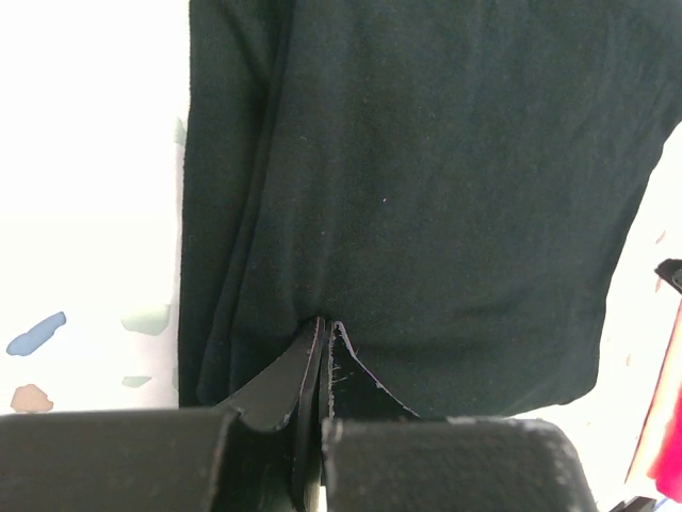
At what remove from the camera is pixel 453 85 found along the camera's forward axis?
0.520 feet

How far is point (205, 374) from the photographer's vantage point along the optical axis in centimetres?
13.6

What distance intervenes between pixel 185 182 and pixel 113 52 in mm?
37

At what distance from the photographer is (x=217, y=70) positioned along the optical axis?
118mm

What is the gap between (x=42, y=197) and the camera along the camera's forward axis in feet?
0.349

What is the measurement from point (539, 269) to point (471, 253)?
2.41 inches

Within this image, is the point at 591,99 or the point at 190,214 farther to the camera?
the point at 591,99

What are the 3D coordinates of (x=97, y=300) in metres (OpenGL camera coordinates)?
(-0.073, -0.012, -0.120)

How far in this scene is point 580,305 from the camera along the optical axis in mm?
262

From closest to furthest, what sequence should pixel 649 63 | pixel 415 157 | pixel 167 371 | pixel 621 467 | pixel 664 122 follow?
1. pixel 167 371
2. pixel 415 157
3. pixel 649 63
4. pixel 664 122
5. pixel 621 467

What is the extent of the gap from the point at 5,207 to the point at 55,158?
0.056ft

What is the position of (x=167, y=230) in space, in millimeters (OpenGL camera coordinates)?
(-55, 9, -125)

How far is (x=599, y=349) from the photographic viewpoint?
0.980 feet

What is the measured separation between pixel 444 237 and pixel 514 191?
0.156ft

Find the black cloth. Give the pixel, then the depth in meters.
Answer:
(426,160), 0.161 meters

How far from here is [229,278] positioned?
0.132 m

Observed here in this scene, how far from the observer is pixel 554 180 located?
210 millimetres

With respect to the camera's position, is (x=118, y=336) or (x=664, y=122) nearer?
(x=118, y=336)
